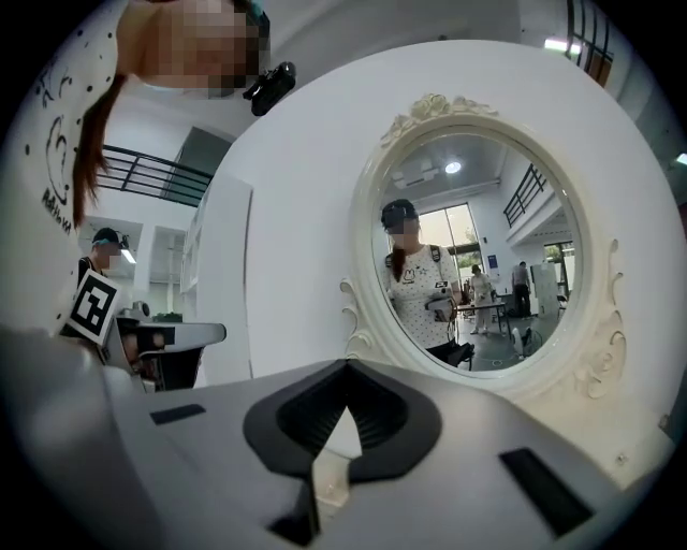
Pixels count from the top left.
How far into the scene is the table seen at [485, 306], counting from the camera? Answer: 10.4 inches
How far does the camera sit from the point at [443, 246]? Answer: 12.5 inches
i need the depth for the point at [449, 374] Answer: 10.1 inches
which is deeper the point at [350, 129] or the point at [430, 218] Answer: The point at [350, 129]
What's the spatial distance between the table seen at [485, 306] and the point at [410, 141]? Answer: 16.4 inches
Kindly provide the distance between the point at [350, 129] and the point at [246, 333]. Answer: 41.3 inches
